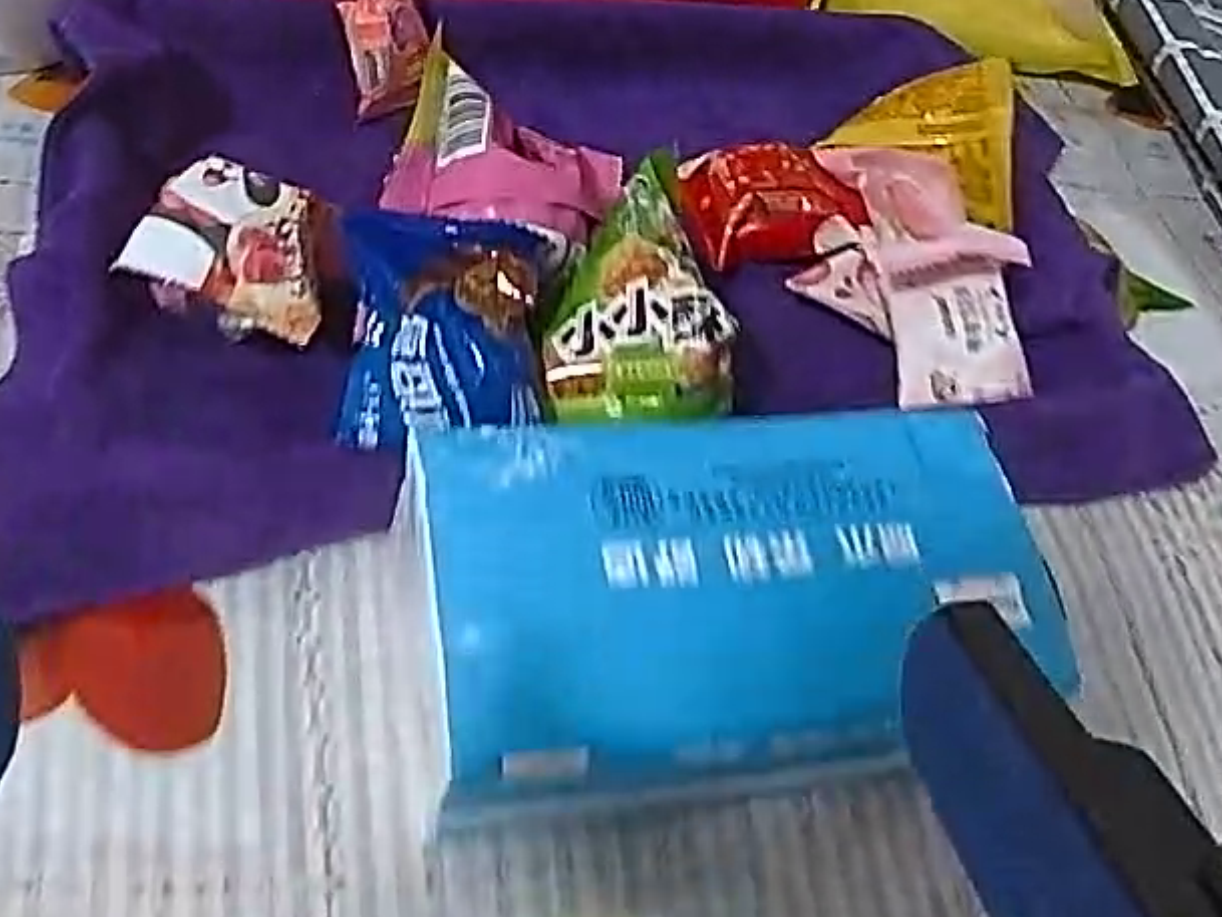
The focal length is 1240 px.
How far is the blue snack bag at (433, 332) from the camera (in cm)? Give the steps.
Real span ≈ 4.4 cm
Edges: (354, 329), (532, 336)
Span in the image = sqrt((532 - 354)^2 + (336 - 329)^2) = 178 px
Distance from the camera = focal length * real span / span in the image = 1240 * 4.4 / 178 = 30.7 cm
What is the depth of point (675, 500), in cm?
27.5
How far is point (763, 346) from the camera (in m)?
0.389
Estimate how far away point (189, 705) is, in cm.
28.8
